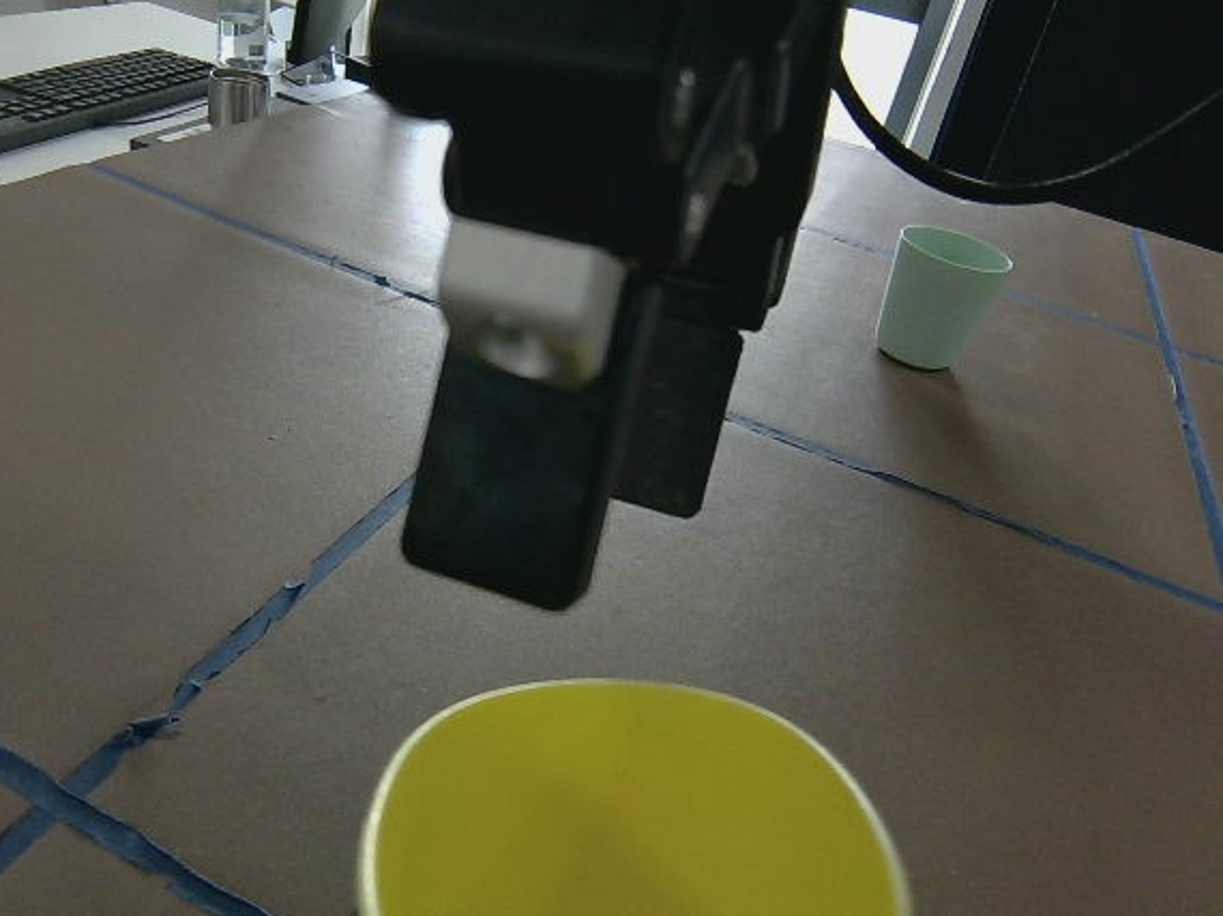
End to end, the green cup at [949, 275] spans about 101 mm.
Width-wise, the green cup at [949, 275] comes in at 66 mm.
